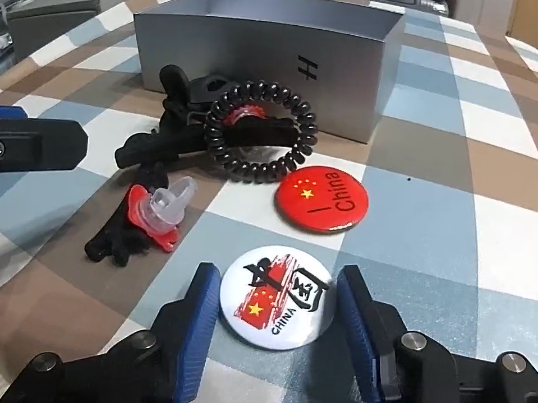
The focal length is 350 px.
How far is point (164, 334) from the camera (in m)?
0.080
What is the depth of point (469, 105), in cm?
25.2
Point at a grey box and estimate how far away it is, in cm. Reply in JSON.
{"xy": [335, 52], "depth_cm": 17.4}
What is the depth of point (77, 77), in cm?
28.9
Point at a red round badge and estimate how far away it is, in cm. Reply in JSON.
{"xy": [320, 198], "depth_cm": 15.6}
